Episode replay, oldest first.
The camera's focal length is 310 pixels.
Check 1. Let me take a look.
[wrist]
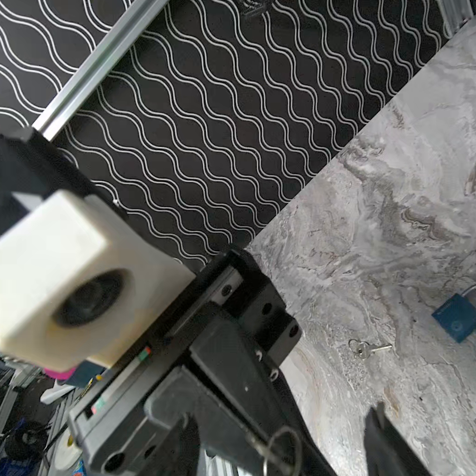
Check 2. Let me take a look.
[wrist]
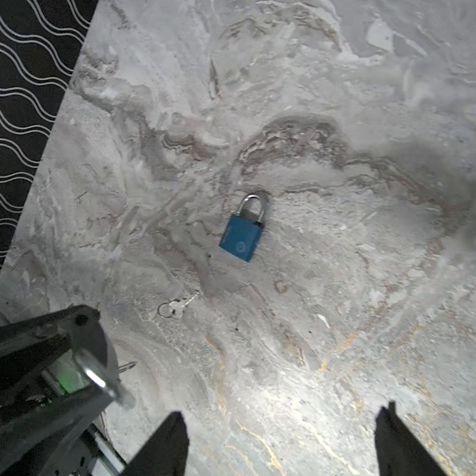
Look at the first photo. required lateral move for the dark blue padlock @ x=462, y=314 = right
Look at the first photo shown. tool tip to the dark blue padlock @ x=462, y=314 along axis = 19 cm
